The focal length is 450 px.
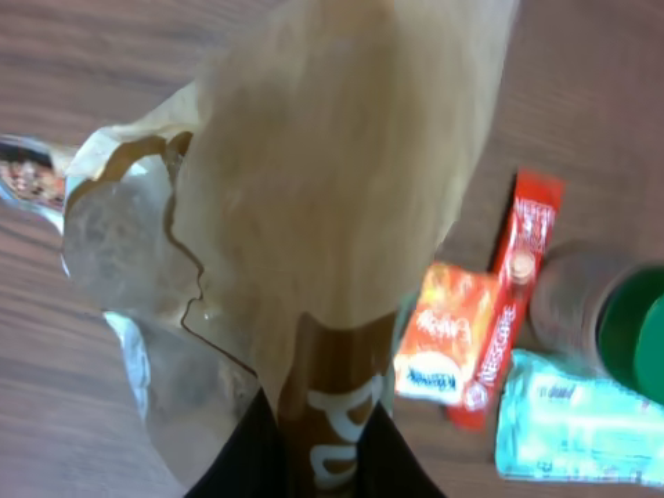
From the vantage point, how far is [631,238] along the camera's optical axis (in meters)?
0.28

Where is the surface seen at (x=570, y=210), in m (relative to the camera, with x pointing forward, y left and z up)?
(0.273, -0.145, 0.023)

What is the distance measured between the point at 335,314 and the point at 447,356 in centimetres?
21.9

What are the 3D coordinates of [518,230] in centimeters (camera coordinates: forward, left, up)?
(26.5, -10.9, 1.1)

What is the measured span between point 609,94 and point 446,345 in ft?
0.58

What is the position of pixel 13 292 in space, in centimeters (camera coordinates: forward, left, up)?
(23.1, 16.7, -2.3)

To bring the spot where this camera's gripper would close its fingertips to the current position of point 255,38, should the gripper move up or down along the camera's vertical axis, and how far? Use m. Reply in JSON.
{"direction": "up", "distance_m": 0.141}

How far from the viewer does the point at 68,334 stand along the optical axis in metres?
0.24

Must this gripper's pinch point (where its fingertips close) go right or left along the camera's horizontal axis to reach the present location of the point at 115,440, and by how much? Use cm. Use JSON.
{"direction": "left", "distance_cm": 12.1}

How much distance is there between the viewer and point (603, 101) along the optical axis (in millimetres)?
265

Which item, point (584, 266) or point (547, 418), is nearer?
point (584, 266)

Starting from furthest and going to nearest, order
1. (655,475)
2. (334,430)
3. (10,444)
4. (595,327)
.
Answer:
1. (655,475)
2. (10,444)
3. (595,327)
4. (334,430)

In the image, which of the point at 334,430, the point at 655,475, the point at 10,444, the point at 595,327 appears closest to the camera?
the point at 334,430

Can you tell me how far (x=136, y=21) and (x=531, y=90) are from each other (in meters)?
0.22

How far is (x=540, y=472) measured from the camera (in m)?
0.28

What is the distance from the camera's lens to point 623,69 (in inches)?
10.40

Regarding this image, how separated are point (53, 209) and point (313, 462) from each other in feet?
0.71

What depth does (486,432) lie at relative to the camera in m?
0.29

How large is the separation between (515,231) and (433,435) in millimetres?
136

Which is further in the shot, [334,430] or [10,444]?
[10,444]

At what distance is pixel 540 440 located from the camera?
273 mm

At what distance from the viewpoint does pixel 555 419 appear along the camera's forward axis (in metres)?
0.27

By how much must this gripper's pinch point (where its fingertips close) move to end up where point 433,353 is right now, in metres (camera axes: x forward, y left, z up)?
(0.171, -0.062, -0.027)

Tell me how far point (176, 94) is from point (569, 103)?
0.22 meters

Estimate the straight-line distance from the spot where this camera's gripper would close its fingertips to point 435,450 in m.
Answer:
0.22

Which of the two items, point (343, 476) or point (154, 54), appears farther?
point (154, 54)

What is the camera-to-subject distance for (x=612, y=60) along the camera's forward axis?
262mm
